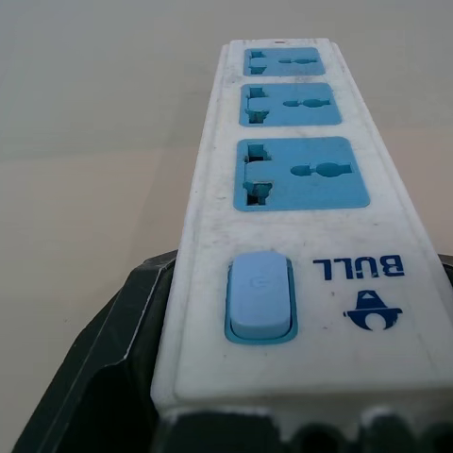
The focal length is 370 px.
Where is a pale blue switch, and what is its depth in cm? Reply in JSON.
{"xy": [259, 301], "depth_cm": 6.6}
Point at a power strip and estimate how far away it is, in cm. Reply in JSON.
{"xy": [305, 243], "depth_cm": 7.7}
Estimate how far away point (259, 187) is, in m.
0.093
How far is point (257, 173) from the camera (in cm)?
9.5
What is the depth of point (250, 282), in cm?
6.9
